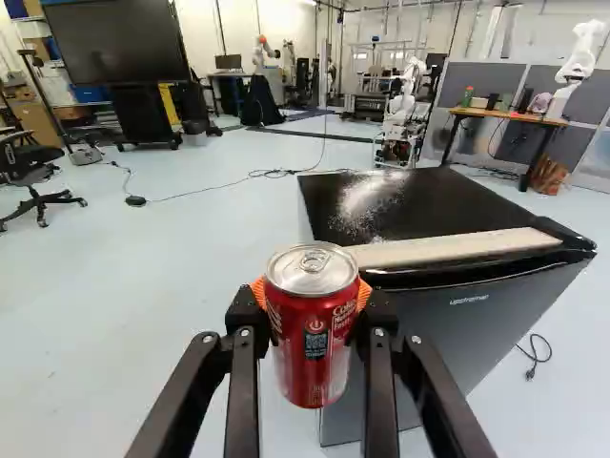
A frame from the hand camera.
Q: Is the floor seen at column 144, row 316 or is the pale strip seen at column 457, row 248 the farther one from the camera?
A: the floor
Q: What's the range from the camera to the fridge seen at column 457, row 329? No need to be exact. Don't use digits.
A: forty-two centimetres
Q: In this image, which is closer: the surface at column 189, row 25 or the surface at column 243, row 50?
A: the surface at column 189, row 25
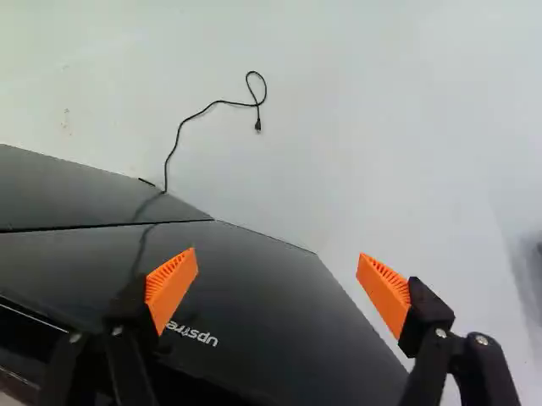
Q: What's the range from the camera to the surface at column 440, row 76? No need to be exact. Don't use digits.
A: ninety-one centimetres
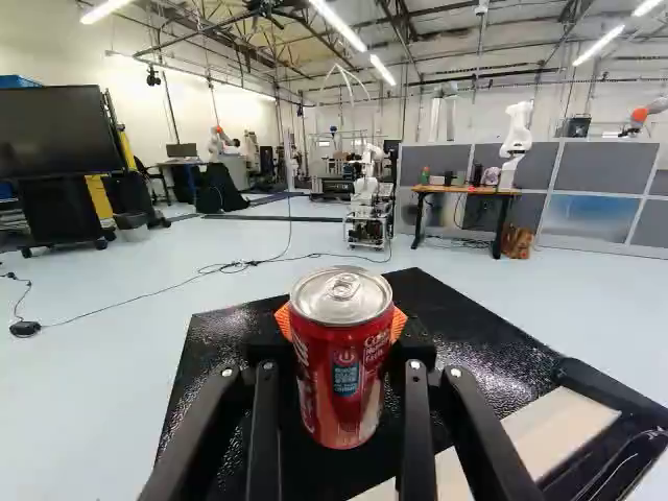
Q: What's the range from the camera to the wooden table seen at column 466, row 189? No need to be exact. Don't use digits.
A: two hundred seventy-eight centimetres
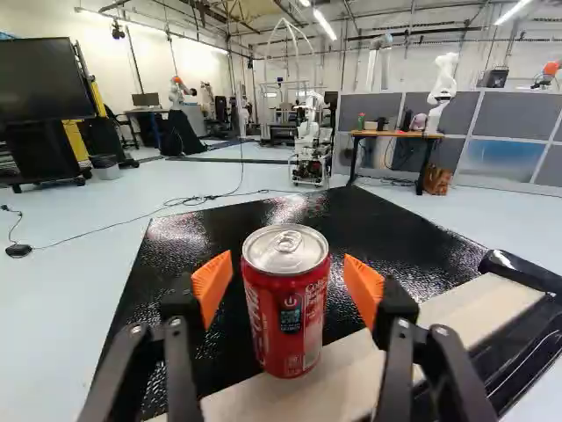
Q: What's the range from the camera to the pale strip seen at column 479, row 308? No need to be exact. Don't use digits.
A: twenty-one centimetres
